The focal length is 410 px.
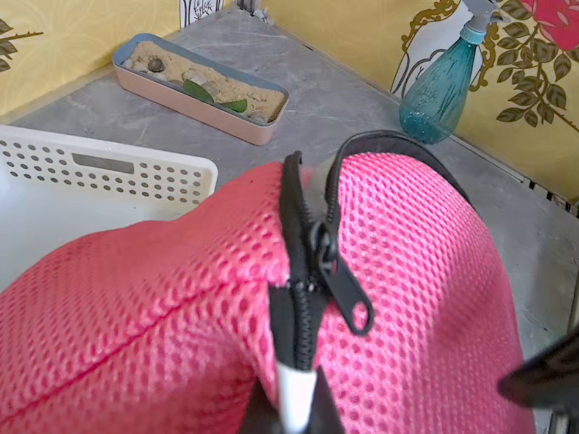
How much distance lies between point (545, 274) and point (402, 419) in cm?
55.2

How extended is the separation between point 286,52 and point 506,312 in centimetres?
66.9

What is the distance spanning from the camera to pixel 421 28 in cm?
68.6

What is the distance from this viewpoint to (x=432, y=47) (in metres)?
0.69

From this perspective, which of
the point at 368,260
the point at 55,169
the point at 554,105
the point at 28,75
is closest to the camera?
the point at 368,260

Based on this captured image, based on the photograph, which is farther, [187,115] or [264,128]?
[187,115]

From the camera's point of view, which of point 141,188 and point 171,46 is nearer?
point 141,188

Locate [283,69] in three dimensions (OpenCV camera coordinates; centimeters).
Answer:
(-1.1, -25.2, 71.0)

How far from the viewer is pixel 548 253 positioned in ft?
1.94

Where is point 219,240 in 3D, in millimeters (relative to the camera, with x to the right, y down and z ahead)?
(-17, 5, 102)

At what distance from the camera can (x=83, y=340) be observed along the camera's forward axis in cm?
10.4

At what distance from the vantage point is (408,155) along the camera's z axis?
0.15 m

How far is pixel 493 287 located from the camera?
0.524 ft

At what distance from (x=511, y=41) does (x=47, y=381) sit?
28.48 inches

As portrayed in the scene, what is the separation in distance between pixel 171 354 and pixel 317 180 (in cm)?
5.4

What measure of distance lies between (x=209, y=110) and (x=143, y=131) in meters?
0.10

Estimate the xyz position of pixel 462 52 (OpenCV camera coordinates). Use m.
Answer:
(0.245, -0.221, 0.560)

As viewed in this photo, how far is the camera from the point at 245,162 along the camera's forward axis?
0.58 meters

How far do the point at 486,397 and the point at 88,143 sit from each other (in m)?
0.43

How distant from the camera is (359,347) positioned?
0.11 metres

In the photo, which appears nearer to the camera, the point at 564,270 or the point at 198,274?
the point at 198,274

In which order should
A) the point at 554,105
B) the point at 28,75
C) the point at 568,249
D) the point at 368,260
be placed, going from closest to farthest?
the point at 368,260 < the point at 28,75 < the point at 568,249 < the point at 554,105

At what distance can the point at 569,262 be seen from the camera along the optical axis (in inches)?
23.27
